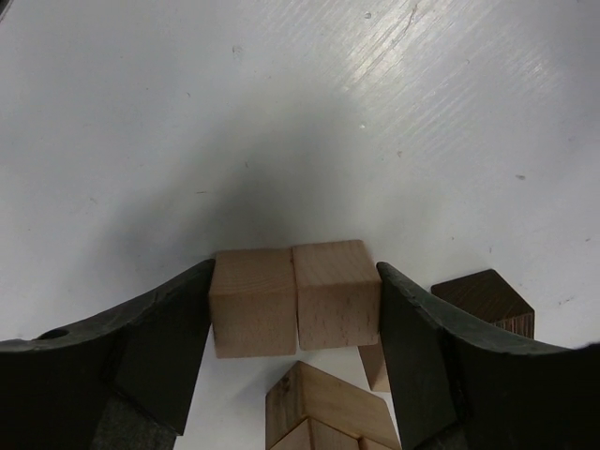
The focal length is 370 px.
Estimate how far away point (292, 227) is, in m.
0.15
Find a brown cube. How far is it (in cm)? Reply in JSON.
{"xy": [307, 393], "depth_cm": 16.5}
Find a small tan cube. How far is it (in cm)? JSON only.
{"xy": [338, 281], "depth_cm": 12.9}
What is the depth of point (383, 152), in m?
0.14
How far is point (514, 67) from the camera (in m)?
0.13
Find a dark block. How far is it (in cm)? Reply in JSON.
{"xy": [482, 294], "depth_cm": 15.5}
